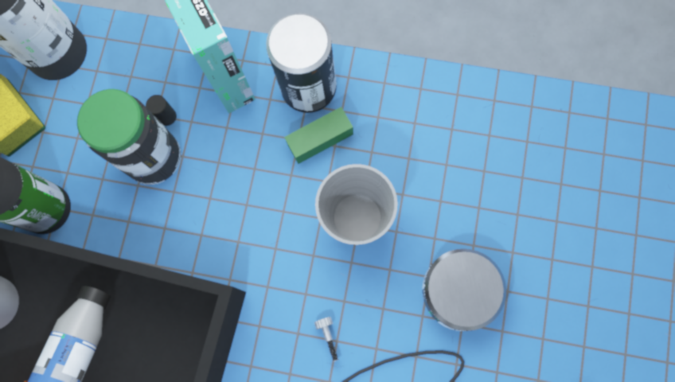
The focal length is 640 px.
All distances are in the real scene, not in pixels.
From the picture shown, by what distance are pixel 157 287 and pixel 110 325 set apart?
0.064 meters

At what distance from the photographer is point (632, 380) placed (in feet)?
2.209

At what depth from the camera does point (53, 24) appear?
70.3cm

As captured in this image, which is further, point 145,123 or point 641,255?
point 641,255

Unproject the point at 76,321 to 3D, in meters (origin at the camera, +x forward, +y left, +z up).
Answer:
(0.620, 0.252, -0.126)

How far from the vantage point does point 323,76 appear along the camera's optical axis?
672 millimetres

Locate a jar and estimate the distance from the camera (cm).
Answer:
(128, 136), 61.3 cm

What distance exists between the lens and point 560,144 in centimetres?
73.4

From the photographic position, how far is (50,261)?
28.57 inches

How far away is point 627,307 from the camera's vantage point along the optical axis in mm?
690

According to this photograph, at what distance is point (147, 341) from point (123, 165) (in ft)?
0.640

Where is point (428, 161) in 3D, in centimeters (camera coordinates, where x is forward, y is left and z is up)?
(73.6, -10.4, 3.4)

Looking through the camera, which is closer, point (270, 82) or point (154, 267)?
point (154, 267)

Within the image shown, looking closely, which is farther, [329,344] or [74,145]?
[74,145]

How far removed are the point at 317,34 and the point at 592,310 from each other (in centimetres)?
41.2

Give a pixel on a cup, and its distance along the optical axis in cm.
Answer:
(356,204), 72.4 cm

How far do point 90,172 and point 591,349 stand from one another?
0.593 m

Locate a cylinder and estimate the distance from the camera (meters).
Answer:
(161, 110), 0.719 meters

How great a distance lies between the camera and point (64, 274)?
0.722 metres

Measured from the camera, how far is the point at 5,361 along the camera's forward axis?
703mm

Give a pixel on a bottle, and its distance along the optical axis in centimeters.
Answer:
[72, 340], 61.2 centimeters
